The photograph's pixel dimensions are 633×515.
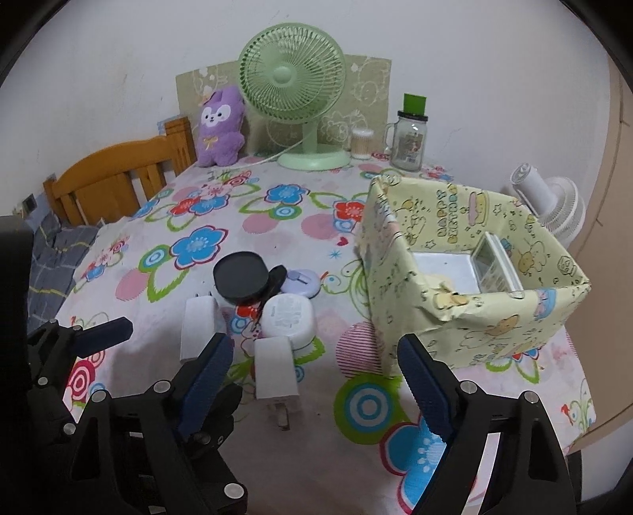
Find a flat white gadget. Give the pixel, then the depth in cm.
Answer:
(495, 266), 20.2 cm

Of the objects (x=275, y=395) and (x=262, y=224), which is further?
(x=262, y=224)

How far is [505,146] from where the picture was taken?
525mm

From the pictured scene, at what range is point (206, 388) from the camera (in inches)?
3.03

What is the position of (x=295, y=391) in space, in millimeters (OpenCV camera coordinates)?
(-12, 72, 134)

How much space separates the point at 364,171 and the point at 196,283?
410 mm

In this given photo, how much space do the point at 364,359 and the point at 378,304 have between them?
0.05 meters

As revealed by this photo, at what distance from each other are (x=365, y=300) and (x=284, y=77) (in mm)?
390

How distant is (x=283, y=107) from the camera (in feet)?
1.25

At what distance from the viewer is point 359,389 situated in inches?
6.61

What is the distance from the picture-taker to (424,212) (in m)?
0.23

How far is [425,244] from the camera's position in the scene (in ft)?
0.83

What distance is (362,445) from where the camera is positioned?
0.14 meters

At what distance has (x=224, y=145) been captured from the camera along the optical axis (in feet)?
1.68

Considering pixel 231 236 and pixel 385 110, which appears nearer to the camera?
pixel 231 236

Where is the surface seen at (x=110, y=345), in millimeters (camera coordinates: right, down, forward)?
(-150, 55, 127)

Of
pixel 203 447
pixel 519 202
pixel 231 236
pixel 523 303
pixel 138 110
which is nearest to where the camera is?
pixel 203 447

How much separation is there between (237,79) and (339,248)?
1.345ft
